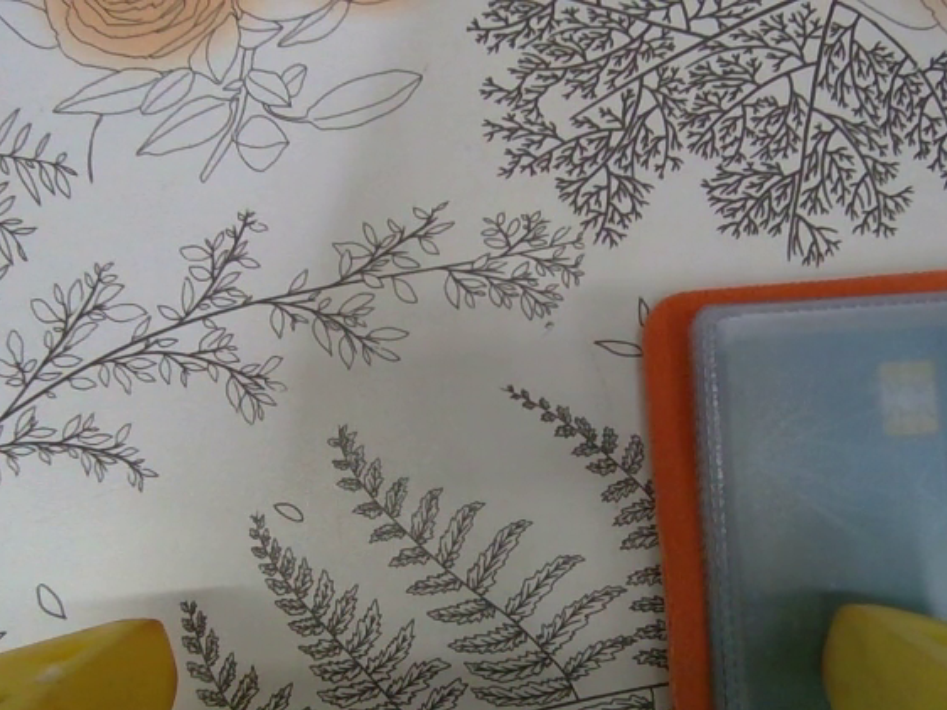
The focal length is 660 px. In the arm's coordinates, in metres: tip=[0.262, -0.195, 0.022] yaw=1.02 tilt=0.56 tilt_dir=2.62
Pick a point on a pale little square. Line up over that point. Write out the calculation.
Pale little square: at (905, 397)
Spot straight below the gripper: (499, 630)
Offset right in the image ≈ 0.058 m
Offset up in the image ≈ 0.035 m
Image right, in the arm's axes = (cos(yaw), sin(yaw)) = (cos(1.02), sin(1.02)) = (0.523, 0.852)
Image up, in the arm's axes = (-sin(yaw), cos(yaw)) = (-0.852, 0.523)
Move = offset right × image right + offset up × image up = 0.058 × (0.523, 0.852) + 0.035 × (-0.852, 0.523) = (0.001, 0.068) m
Target = tip + move = (0.262, -0.195) + (0.001, 0.068) = (0.263, -0.127) m
Length of the move = √(0.001² + 0.068²) = 0.068 m
Lined up before moving (within 0.02 m)? 0.068 ≥ 0.02, so no
